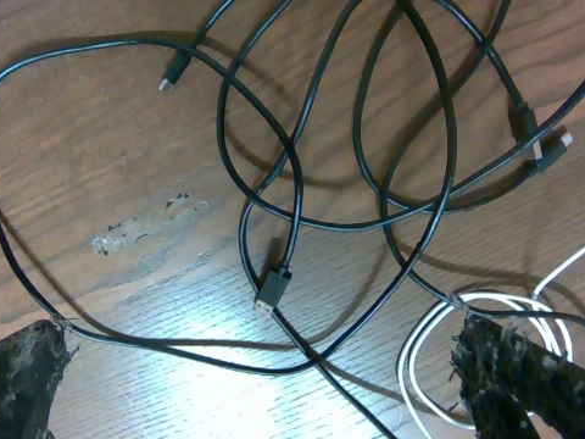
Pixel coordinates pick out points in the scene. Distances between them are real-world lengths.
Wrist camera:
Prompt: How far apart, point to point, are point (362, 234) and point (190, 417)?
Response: 17.8cm.

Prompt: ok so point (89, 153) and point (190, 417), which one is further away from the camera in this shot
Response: Point (190, 417).

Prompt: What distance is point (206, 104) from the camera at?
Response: 23.7cm.

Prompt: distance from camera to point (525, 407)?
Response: 8.1cm.

